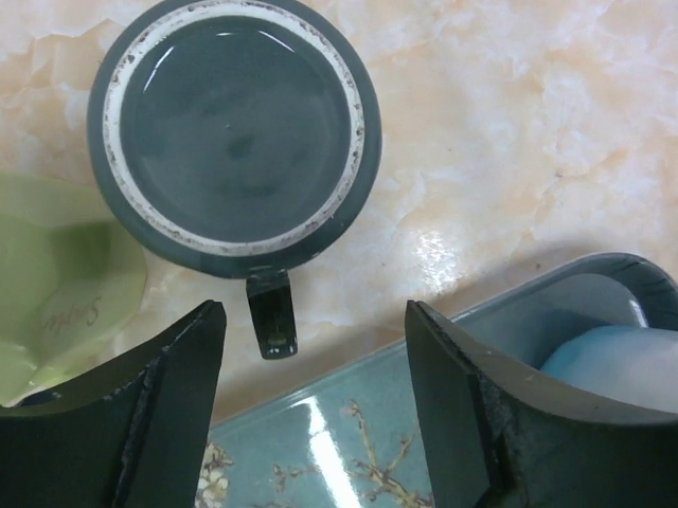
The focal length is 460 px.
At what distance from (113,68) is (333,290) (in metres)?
0.133

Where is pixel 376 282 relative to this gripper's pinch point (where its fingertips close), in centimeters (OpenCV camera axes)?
(2.6, -0.6, 7.2)

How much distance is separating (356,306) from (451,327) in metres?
0.102

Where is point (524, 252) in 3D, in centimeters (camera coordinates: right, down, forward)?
(9.2, -0.1, 23.2)

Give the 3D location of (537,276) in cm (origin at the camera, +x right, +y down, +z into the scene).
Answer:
(9.9, 1.1, 23.4)

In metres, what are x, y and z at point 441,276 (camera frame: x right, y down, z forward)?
(0.049, 0.011, 0.226)

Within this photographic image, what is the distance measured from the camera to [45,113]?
195 millimetres

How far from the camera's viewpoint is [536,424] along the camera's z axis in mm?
64

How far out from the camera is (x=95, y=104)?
0.391ft

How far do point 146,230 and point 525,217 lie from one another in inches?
7.15

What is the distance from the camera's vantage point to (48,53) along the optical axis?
194 millimetres

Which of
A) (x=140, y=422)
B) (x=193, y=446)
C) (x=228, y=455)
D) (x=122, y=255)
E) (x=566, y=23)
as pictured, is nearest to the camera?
(x=140, y=422)

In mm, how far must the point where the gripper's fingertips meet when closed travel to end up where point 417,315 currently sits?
35

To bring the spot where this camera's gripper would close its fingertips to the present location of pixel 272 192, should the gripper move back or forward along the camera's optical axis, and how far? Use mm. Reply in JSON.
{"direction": "back", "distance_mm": 22}

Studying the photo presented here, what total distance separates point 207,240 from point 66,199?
0.224ft

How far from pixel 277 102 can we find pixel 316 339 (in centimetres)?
12.4

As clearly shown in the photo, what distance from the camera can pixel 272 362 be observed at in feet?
0.702

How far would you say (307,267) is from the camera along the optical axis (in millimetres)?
216

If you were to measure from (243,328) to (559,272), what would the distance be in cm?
14.9

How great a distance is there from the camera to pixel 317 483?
0.708 feet

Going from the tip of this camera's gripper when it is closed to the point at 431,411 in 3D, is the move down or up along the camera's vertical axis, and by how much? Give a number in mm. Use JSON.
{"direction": "down", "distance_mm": 21}

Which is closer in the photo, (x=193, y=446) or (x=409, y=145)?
(x=193, y=446)

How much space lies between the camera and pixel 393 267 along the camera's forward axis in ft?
0.729

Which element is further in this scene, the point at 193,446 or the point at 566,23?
the point at 566,23

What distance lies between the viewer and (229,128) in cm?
12.4

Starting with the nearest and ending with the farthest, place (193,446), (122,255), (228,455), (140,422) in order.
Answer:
(140,422) → (193,446) → (122,255) → (228,455)

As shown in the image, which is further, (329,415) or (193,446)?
(329,415)
